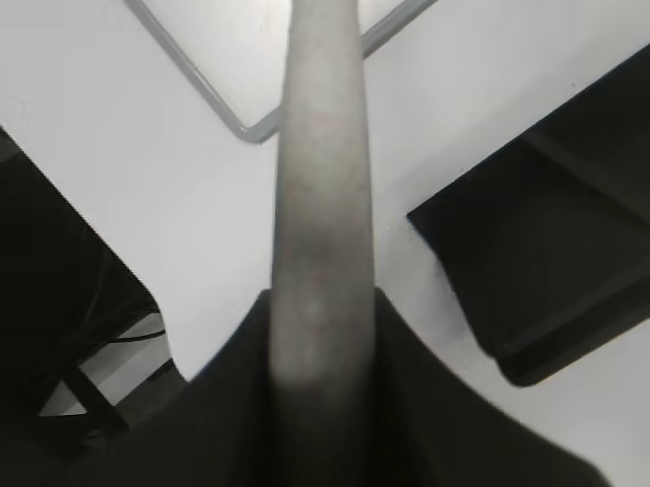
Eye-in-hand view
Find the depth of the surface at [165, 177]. Maybe 295 mm.
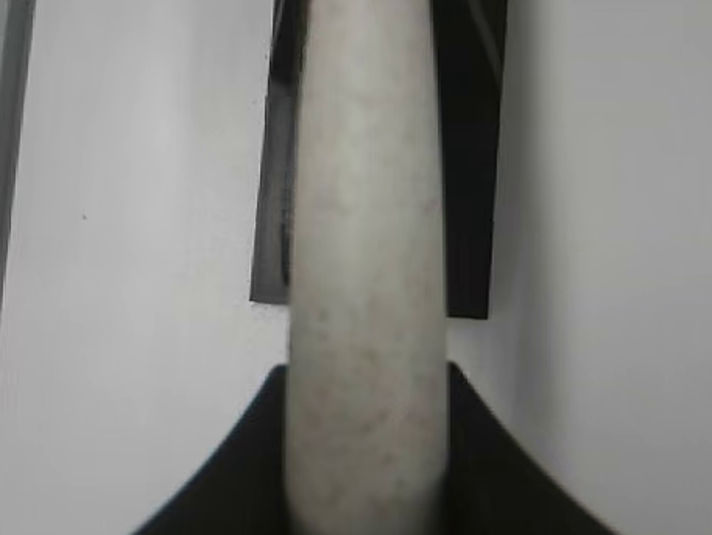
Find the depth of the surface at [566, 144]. Maybe 249 mm.
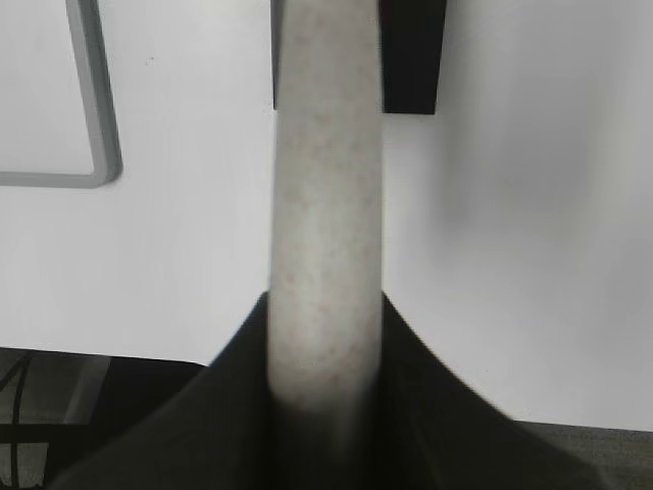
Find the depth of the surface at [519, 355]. Maybe 290 mm.
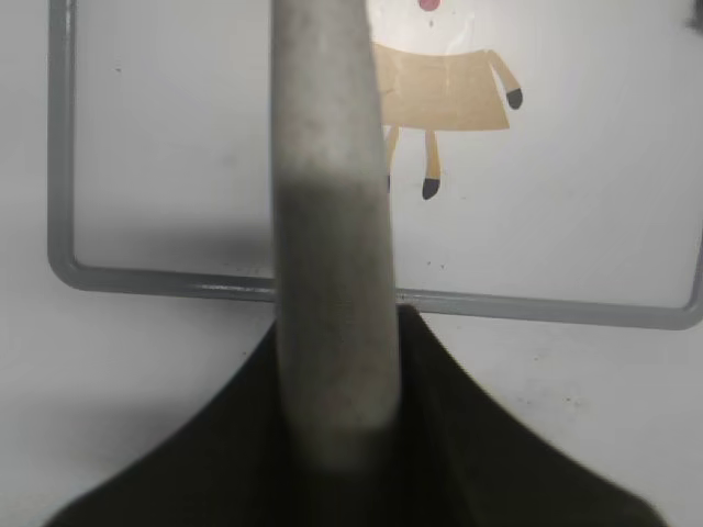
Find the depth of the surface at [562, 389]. Maybe 190 mm.
